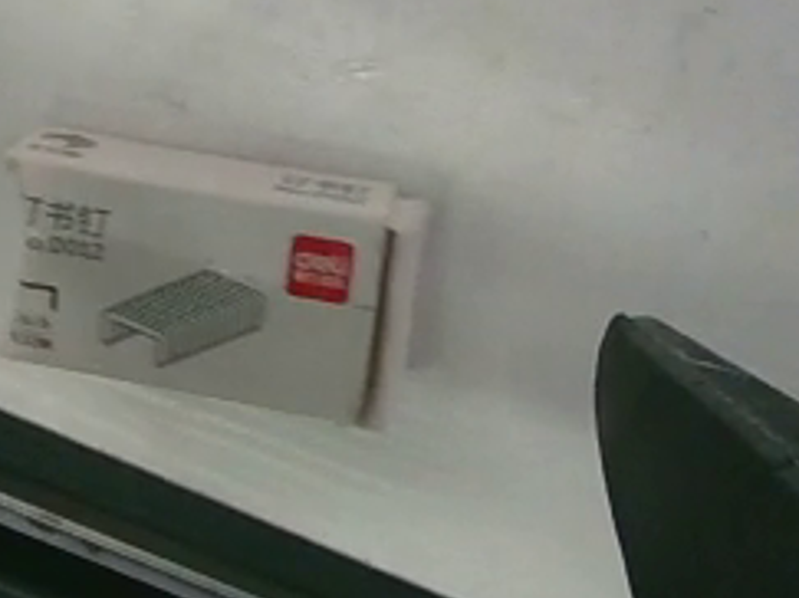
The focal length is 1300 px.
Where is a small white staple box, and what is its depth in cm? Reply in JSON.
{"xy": [175, 267], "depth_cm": 17.2}
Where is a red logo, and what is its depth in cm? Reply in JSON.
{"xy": [320, 261], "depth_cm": 16.8}
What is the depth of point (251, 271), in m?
0.170
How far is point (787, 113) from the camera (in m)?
0.166
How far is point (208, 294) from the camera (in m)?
0.172
